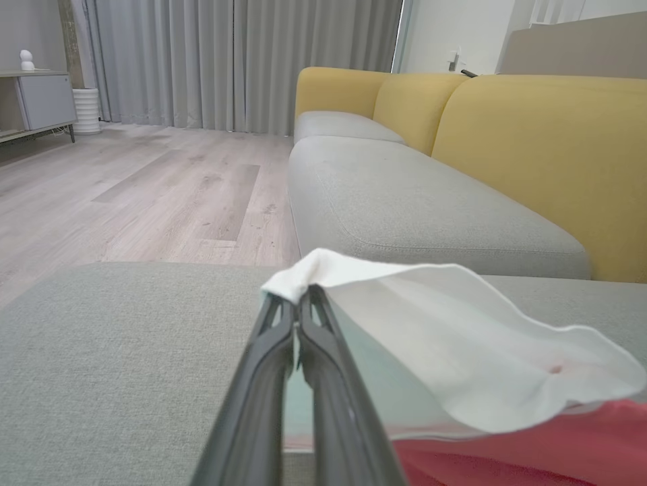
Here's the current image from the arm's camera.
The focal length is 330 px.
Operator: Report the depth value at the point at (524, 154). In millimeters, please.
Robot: Estimated at 1022 mm.
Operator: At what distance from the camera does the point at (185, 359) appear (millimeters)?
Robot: I'd estimate 260 mm.
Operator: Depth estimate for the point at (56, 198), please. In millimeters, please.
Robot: About 1430 mm.
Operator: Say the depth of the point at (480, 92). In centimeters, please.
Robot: Somewhere near 131.1 cm.
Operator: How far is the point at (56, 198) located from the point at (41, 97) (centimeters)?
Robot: Best guess: 111.7 cm.
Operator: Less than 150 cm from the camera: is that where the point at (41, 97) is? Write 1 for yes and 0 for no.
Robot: 0
